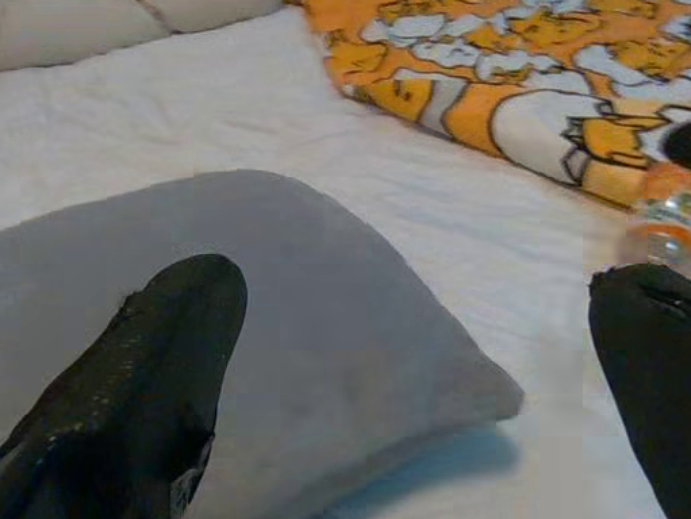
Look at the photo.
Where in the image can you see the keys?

No keys visible.

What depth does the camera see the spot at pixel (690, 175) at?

About 40.3 centimeters.

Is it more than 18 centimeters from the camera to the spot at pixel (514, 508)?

Yes.

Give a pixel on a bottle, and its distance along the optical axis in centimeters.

(667, 208), 38.5 centimeters

